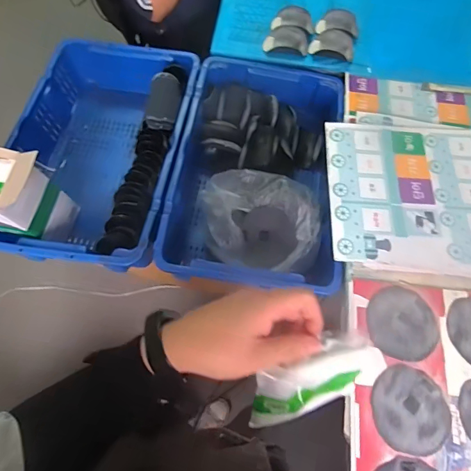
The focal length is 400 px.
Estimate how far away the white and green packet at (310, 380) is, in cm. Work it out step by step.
Edges: (250, 416), (370, 345)
Real size ≈ 14.2 cm
Size in the image = √((370 - 250)² + (416 - 345)²) = 139 px
Depth = focal length × real size / size in the image = 400 × 14.2 / 139 = 40.9 cm
